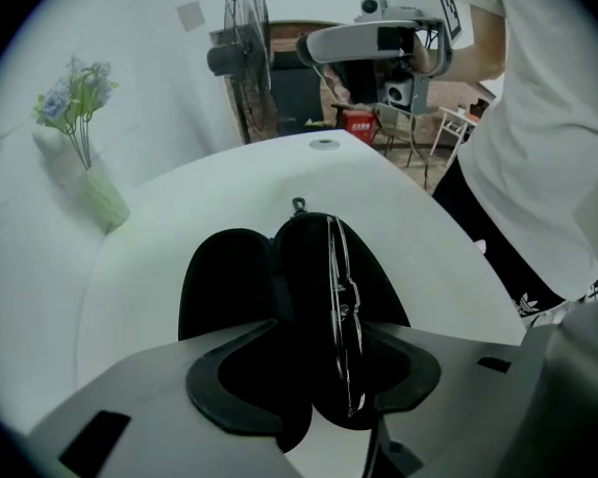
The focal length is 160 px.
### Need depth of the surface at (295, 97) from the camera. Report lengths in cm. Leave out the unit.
101.3

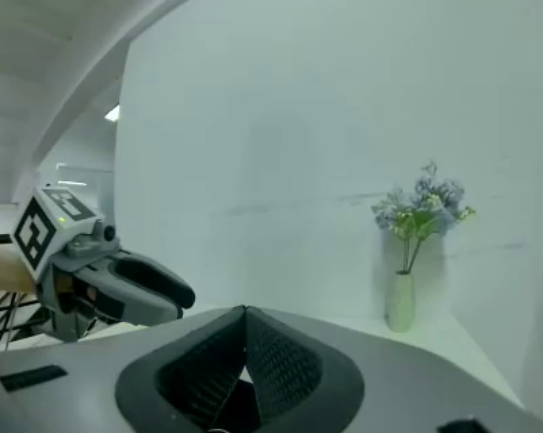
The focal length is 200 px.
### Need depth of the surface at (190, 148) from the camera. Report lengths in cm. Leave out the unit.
60.0

